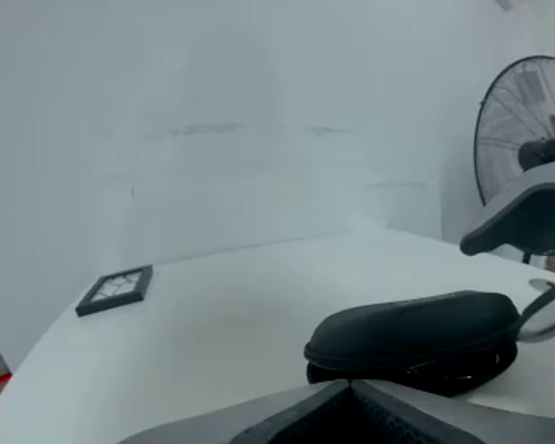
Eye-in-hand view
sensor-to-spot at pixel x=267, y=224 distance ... 59.3 centimetres.
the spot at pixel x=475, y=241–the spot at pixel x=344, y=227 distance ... 51.3 centimetres.
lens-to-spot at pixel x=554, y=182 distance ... 9.2 centimetres.
